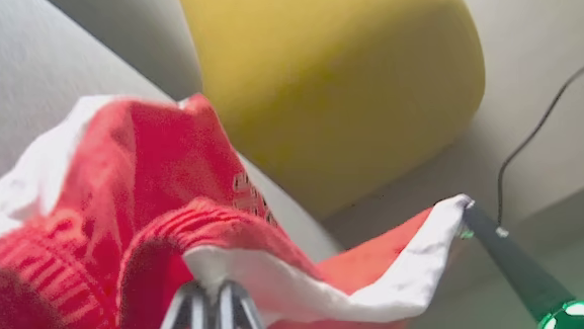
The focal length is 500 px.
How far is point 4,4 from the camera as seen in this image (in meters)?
0.26

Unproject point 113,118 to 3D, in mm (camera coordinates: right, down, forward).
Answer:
(-72, -19, 194)

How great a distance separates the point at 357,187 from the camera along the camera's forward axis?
32.50 inches

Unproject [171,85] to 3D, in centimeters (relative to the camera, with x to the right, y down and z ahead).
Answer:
(-15.5, -10.2, 63.3)

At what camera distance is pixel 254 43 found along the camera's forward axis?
2.346 ft

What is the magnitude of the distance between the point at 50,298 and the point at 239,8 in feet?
2.27

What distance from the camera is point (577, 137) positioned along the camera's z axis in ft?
2.63

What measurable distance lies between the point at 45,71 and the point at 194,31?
1.782 feet

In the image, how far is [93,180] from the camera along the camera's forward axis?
6.33 inches

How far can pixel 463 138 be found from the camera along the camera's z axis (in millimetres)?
861

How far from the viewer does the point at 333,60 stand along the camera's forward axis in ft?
2.18

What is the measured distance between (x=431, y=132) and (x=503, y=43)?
24.9 cm

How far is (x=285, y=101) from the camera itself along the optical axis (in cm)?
68.0

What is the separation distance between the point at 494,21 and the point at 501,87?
0.13 metres

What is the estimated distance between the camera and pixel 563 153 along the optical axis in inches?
31.46

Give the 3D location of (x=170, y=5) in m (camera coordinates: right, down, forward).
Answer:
(-0.166, -0.217, 0.679)
